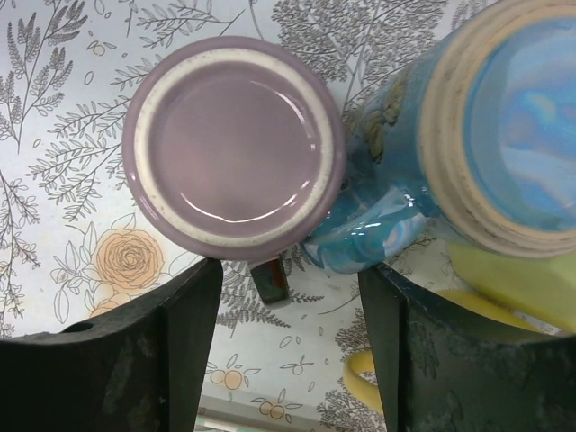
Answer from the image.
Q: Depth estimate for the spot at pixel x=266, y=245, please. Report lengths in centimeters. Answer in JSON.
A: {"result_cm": 12.9}
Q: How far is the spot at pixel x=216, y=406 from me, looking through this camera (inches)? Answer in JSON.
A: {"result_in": 8.8}
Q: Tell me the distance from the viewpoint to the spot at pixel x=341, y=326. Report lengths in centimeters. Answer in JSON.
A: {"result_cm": 22.6}
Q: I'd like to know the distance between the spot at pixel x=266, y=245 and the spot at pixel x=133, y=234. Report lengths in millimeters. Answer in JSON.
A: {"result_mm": 116}
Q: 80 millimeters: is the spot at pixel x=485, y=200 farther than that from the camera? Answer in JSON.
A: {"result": true}
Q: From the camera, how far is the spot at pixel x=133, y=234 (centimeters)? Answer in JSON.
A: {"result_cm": 20.8}
